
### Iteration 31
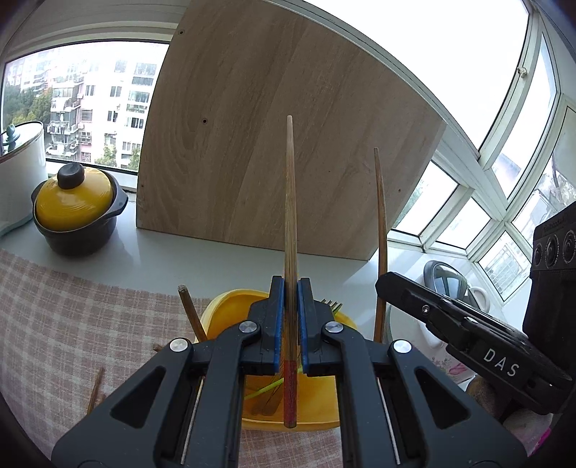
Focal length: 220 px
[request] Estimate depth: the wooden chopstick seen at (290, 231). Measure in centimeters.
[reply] Roughly 13.6 centimeters
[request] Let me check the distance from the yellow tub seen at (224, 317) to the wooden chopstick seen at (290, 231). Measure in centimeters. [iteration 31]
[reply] Roughly 10.7 centimeters

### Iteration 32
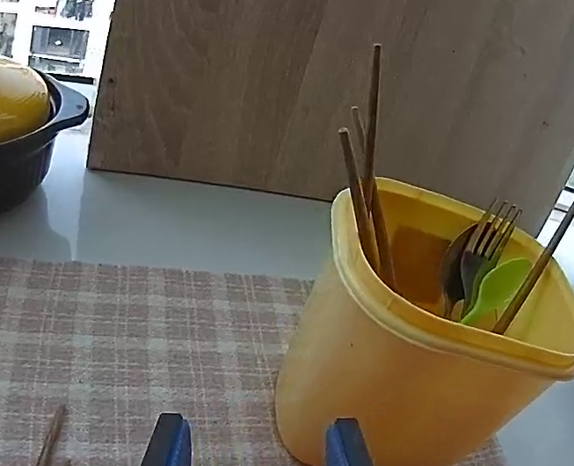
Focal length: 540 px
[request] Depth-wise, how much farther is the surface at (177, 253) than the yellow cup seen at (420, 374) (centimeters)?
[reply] Roughly 18.5 centimeters
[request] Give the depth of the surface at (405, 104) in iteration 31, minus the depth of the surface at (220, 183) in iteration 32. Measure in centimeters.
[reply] -17.9 centimeters
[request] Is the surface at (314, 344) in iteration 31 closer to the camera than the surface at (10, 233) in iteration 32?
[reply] Yep
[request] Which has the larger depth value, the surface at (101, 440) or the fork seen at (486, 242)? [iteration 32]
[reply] The fork seen at (486, 242)
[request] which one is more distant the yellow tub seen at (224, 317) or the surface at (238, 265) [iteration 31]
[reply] The surface at (238, 265)
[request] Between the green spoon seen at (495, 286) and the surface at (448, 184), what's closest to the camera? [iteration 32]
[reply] The green spoon seen at (495, 286)
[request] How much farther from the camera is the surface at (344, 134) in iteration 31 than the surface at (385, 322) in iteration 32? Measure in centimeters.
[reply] 12.8 centimeters
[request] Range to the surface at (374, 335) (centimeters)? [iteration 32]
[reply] Roughly 22.4 centimeters
